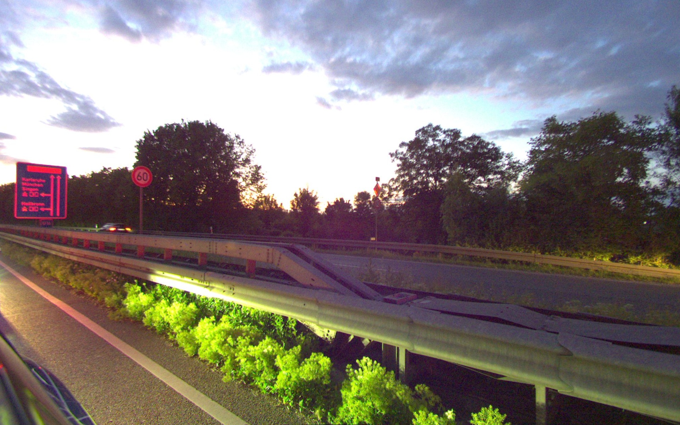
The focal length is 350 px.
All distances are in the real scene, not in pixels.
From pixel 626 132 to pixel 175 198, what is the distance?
3457 centimetres

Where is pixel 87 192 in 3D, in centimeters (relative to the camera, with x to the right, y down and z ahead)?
(-4125, -302, 5901)

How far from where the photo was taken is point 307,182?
41257 mm

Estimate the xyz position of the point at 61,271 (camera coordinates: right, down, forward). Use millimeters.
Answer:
(-6292, 1353, 8120)

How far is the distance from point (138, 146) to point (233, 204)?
14.4 metres

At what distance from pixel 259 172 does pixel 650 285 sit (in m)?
34.1

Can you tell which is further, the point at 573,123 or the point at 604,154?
the point at 604,154

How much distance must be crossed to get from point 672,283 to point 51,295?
15.6 metres

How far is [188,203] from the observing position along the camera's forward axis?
114ft

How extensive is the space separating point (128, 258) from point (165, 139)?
33514 millimetres

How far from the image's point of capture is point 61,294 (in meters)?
7.03

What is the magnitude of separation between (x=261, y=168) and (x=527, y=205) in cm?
2776

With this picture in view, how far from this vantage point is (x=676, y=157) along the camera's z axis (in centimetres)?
1175

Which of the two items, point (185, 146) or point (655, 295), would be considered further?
point (185, 146)

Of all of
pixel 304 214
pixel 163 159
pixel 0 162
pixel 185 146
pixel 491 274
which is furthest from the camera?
pixel 304 214

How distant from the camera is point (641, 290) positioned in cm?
889

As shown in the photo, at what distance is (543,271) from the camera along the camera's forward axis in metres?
12.5

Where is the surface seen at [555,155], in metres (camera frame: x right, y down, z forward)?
(10.17, -2.52, 16.31)

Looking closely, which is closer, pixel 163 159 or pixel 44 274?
pixel 44 274

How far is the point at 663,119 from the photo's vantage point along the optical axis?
1456 centimetres

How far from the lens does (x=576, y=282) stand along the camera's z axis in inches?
401

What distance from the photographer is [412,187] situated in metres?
31.8

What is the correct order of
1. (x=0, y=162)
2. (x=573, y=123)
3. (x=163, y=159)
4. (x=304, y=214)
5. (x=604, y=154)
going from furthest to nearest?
1. (x=304, y=214)
2. (x=163, y=159)
3. (x=0, y=162)
4. (x=604, y=154)
5. (x=573, y=123)
